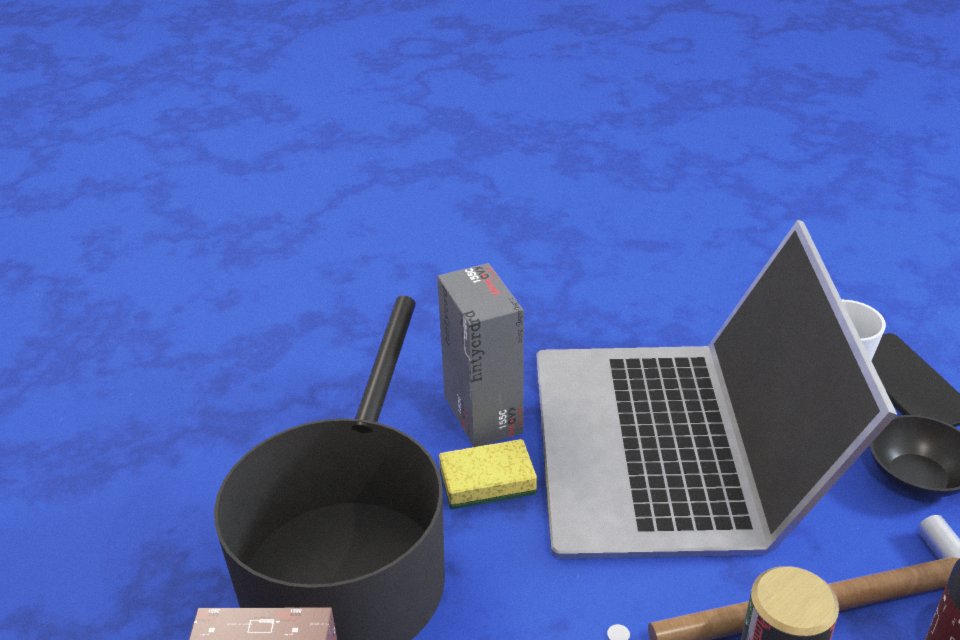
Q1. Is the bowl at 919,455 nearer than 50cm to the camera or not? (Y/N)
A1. N

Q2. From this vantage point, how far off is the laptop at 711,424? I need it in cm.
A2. 111.1cm

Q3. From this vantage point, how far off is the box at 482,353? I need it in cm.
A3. 103.6cm

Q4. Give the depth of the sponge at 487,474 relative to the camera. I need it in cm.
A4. 104.1cm

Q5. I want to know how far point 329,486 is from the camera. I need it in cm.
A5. 102.7cm

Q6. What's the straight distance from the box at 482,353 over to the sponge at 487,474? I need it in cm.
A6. 12.3cm

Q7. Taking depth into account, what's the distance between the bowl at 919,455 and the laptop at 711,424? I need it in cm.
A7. 21.6cm

